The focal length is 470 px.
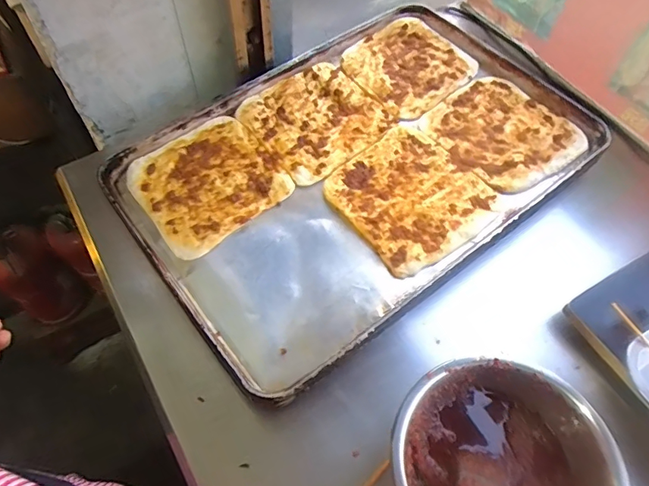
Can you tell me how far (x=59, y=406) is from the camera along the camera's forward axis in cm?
124.2

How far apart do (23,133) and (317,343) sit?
664 mm

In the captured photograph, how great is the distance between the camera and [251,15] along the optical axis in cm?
67.6

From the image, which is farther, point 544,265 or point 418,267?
point 544,265

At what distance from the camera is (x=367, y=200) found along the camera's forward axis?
621 mm

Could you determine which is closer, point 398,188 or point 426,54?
point 398,188

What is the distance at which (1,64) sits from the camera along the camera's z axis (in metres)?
0.869

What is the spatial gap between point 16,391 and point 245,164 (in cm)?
104.4

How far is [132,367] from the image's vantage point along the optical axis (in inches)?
51.34

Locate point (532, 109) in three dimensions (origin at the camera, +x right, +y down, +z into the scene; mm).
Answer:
(309, -199, 721)

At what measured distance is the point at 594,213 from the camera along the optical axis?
696 mm

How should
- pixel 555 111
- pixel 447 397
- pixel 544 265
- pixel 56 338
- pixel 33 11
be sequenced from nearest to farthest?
pixel 447 397 < pixel 33 11 < pixel 544 265 < pixel 555 111 < pixel 56 338

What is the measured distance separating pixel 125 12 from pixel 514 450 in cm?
70.0

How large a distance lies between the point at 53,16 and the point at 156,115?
19.9 cm

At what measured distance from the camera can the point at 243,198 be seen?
2.035 ft

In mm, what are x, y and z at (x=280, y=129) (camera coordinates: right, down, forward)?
(-65, -166, 689)

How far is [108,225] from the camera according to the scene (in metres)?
0.698

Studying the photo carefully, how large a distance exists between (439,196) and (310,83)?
277mm

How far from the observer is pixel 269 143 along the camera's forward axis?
0.674 metres

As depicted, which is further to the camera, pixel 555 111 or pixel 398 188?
pixel 555 111

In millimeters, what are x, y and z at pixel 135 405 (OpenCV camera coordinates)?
(-522, 448, 1267)

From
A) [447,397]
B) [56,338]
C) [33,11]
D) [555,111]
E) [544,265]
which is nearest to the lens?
[447,397]

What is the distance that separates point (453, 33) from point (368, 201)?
1.275ft
